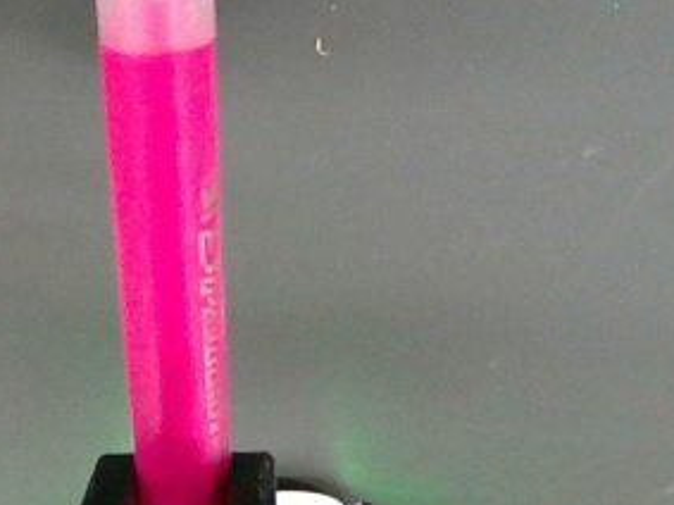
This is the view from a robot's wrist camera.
**Question:** Tell me the distance from the viewpoint to the spot at (10, 398). (Unit: mm) Answer in a sentence.
**Answer:** That's 479 mm.

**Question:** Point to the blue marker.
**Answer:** I can't answer that: there isn't a blue marker in the photo.

**Question:** Point to the marker, then give the depth in mm.
**Answer:** (167, 263), 127 mm

**Question:** With the spot at (537, 34) as zero, what's the depth of the spot at (610, 132)? (Unit: mm) Answer in a sentence.
**Answer:** Depth difference is 56 mm.

